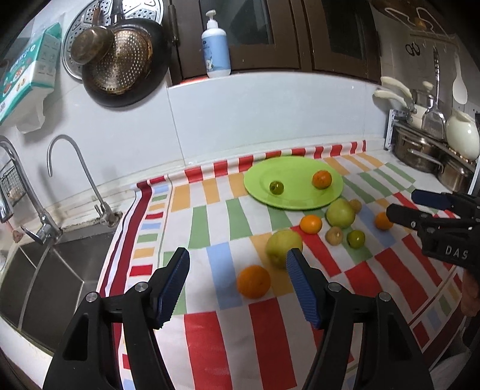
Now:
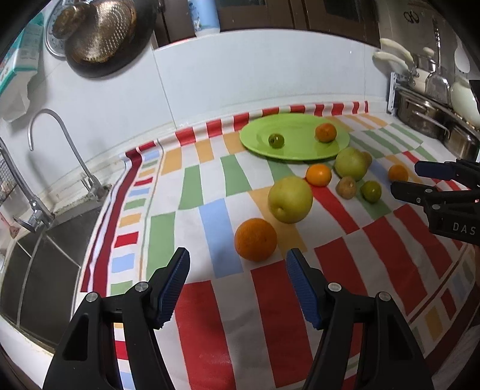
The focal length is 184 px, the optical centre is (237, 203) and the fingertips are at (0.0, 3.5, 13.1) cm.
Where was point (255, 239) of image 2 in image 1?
[253, 282]
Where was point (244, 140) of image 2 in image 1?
[247, 185]
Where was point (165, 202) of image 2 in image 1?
[176, 240]
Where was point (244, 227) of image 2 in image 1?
[244, 273]
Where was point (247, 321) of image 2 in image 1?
[244, 344]
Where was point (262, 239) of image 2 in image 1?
[259, 282]
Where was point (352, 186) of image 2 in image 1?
[339, 236]
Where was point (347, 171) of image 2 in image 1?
[336, 221]
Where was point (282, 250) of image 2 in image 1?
[274, 290]
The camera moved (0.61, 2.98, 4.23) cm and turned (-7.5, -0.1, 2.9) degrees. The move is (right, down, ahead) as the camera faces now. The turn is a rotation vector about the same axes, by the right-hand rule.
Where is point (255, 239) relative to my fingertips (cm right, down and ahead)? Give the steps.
Same point in image 1: (253, 282)
Lens distortion: too large to triangulate
Depth by eye ≈ 15.5 cm
Right of the camera = (x - centre x) · depth / focal length = (255 - 237) · 15.5 / 184 = 1.5 cm
Down from the camera = (y - centre y) · depth / focal length = (239 - 203) · 15.5 / 184 = 3.0 cm
From the fingertips = (right, down, depth) - fingertips = (1.5, 3.0, 15.5) - (0.0, 3.5, 13.1) = (1.5, -0.5, 2.4) cm
Between the fingers? no
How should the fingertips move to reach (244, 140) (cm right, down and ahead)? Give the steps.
Same point in image 1: (247, 185)
Lens distortion: too large to triangulate
Depth by eye ≈ 32.7 cm
Right of the camera ≈ 1.1 cm
Down from the camera ≈ -11.8 cm
From the fingertips = (right, down, depth) - fingertips = (1.1, -11.8, 32.7) - (0.0, 3.5, 13.1) = (1.1, -15.3, 19.6) cm
Between the fingers? no
